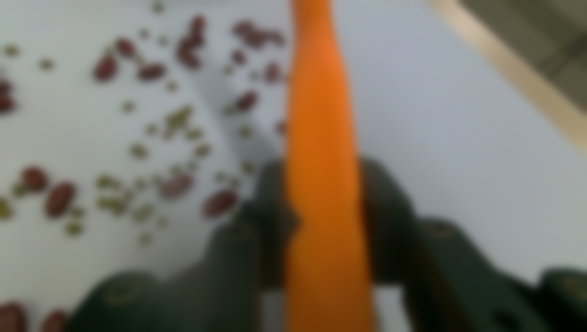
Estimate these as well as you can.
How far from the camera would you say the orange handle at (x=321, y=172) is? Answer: 83 mm
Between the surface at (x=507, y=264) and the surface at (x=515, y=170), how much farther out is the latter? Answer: 40 mm
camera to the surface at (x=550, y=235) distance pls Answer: 176 mm
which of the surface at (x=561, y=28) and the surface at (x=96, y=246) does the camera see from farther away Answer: the surface at (x=561, y=28)
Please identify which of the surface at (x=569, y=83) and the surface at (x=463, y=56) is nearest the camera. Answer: the surface at (x=463, y=56)
